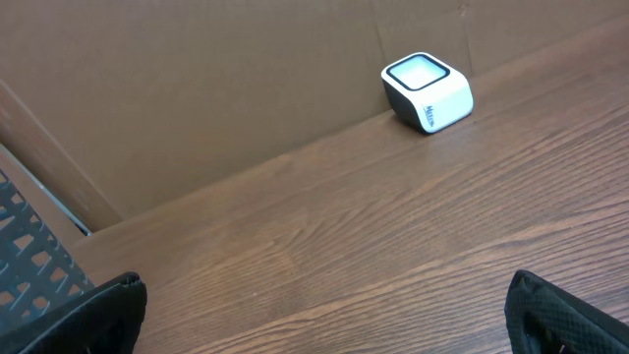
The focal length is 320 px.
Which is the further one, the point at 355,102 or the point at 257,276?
the point at 355,102

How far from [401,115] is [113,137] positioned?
1.814ft

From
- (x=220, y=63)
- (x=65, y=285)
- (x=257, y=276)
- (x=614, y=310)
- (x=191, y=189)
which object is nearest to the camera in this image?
(x=614, y=310)

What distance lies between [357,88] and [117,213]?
600mm

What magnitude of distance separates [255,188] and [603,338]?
529mm

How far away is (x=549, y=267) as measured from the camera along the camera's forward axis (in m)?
0.244

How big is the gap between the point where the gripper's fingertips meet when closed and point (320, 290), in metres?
0.231

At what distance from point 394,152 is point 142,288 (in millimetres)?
423

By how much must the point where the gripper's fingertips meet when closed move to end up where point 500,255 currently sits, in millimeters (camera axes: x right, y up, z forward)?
(158, -32, 174)

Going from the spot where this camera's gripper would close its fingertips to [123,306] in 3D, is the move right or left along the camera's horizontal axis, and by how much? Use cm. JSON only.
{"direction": "left", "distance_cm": 5.0}

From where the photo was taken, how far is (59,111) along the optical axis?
600 millimetres

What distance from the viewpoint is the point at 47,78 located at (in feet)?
1.862

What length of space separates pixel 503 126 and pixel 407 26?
0.247 meters

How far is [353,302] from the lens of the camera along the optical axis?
28.7 centimetres

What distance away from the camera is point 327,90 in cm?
59.7

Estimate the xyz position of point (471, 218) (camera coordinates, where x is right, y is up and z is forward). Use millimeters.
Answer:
(154, -40, 315)

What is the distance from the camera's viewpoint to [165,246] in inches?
19.94

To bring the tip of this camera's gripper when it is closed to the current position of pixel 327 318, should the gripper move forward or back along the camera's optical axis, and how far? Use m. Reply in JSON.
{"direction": "forward", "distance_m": 0.188}

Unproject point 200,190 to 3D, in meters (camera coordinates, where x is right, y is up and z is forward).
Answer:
(-0.236, -0.025, 0.648)

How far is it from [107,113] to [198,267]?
38.5 centimetres

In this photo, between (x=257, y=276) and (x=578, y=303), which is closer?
(x=578, y=303)

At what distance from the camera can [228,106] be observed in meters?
0.604

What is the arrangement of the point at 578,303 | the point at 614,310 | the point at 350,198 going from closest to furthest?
the point at 578,303
the point at 614,310
the point at 350,198

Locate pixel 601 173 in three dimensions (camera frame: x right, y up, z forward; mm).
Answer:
(270, 4, 298)

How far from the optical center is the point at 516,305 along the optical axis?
0.077 m

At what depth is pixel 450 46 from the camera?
0.569 m

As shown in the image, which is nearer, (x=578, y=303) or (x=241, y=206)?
(x=578, y=303)
